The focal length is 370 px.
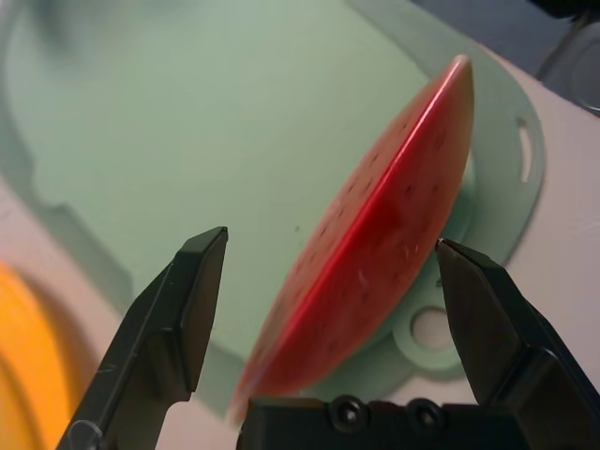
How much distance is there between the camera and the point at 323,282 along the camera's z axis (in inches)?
4.27

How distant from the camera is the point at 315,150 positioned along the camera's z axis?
0.184m

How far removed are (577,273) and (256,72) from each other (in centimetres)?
17.7

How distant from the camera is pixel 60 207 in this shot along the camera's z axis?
23.9 centimetres

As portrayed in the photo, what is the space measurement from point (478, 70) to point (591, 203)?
0.072 meters

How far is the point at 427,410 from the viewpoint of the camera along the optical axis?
60 millimetres

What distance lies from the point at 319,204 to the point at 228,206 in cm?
5.1

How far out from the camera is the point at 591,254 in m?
0.144

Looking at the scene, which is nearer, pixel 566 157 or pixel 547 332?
pixel 547 332

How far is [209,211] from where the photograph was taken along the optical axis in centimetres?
20.2

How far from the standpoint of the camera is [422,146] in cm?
10.5

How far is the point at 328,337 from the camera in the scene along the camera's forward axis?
122 mm

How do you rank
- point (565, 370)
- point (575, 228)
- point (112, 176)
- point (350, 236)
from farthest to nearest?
point (112, 176), point (575, 228), point (350, 236), point (565, 370)

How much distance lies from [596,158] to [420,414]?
5.64 inches

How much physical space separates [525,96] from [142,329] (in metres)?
0.169

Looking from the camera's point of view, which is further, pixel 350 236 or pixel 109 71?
pixel 109 71

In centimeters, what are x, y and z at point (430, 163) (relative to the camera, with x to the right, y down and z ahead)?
(4.0, -1.9, 11.1)

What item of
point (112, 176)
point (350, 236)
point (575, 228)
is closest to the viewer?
point (350, 236)

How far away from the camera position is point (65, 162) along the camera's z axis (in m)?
0.242

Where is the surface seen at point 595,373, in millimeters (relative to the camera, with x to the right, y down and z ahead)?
(113, 56, 140)

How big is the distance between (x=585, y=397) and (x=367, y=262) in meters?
0.061

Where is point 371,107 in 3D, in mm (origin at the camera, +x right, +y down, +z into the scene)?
(34, -57, 176)

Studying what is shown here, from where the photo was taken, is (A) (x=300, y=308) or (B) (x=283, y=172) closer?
(A) (x=300, y=308)
